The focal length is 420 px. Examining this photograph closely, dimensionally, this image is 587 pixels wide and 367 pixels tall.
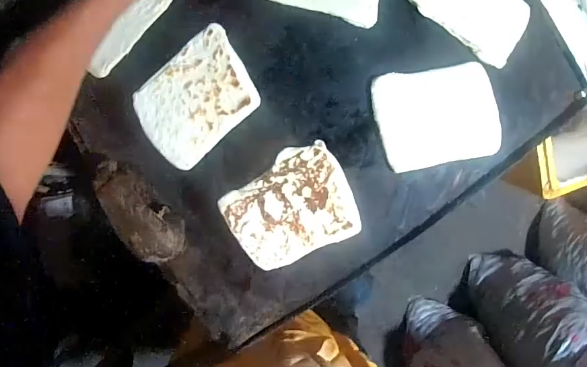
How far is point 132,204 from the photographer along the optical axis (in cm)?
45.4

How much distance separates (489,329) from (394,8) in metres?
0.94

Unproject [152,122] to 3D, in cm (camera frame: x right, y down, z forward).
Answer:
(-17.3, -7.4, 48.3)

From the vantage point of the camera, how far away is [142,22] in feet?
1.52

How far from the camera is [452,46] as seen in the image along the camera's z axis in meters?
0.45

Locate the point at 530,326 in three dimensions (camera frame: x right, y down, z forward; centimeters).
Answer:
(61.5, 37.7, 90.7)

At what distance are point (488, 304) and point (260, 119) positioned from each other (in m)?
0.96

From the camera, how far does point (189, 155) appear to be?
486 millimetres

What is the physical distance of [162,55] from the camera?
1.528 ft

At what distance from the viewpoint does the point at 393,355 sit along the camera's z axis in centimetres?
128.2

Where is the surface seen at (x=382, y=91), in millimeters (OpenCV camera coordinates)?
(100, -105, 454)

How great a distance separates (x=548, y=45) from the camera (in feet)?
1.49

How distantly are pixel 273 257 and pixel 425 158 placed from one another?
8.51 inches

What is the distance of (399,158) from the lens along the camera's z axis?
1.533ft

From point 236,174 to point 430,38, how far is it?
0.927ft

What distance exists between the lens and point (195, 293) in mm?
531

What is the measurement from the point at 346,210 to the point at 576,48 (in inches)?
32.99

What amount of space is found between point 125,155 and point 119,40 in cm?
14.9
